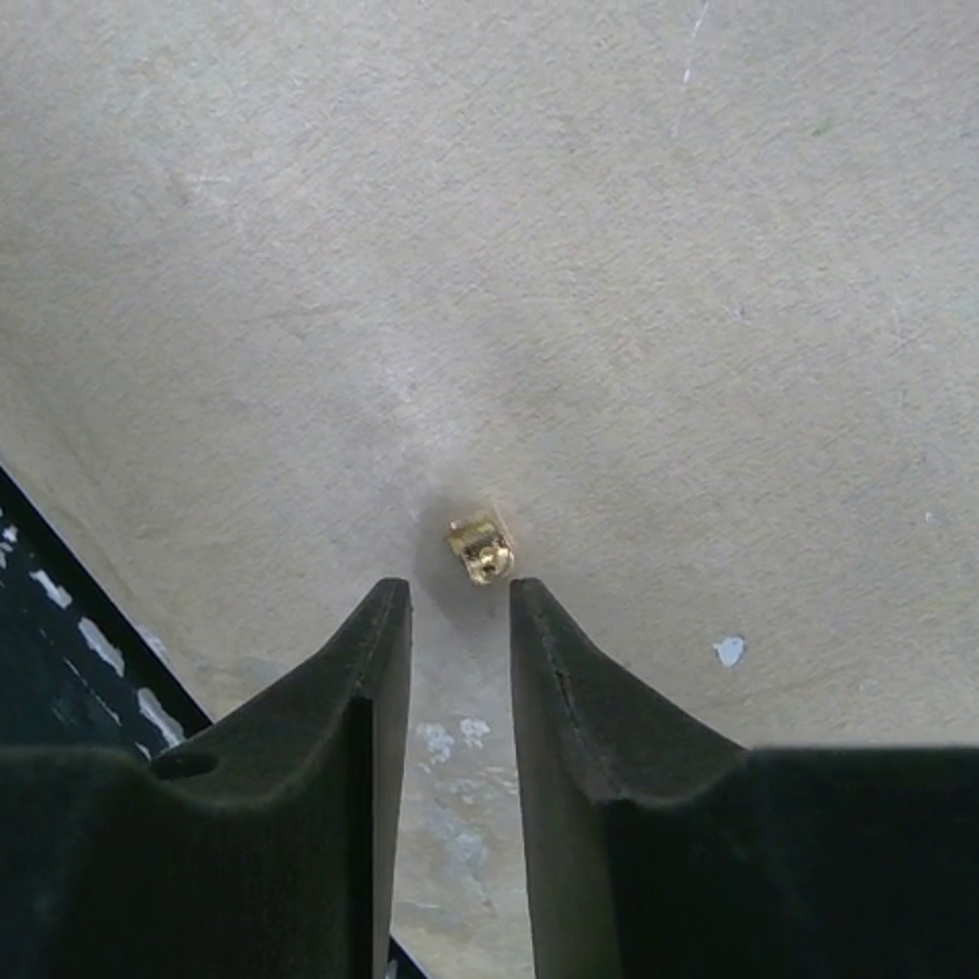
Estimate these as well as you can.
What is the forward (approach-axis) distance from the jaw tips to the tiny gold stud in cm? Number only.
1.2
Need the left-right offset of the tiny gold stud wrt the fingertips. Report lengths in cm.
0.4 to the right
